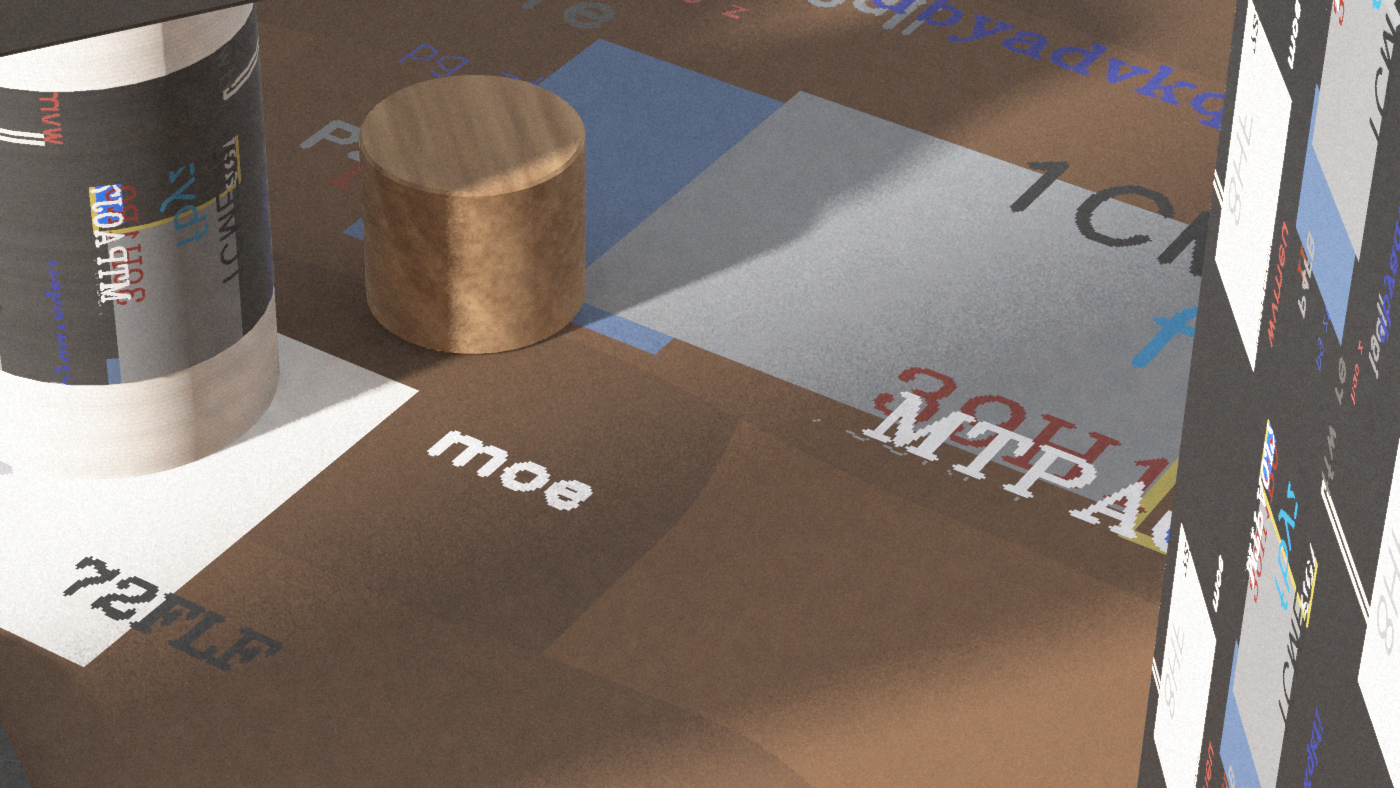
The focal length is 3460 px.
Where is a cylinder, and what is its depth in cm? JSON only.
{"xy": [474, 213], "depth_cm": 45.6}
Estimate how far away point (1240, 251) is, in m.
0.280
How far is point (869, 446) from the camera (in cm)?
45.5
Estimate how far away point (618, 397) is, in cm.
46.3
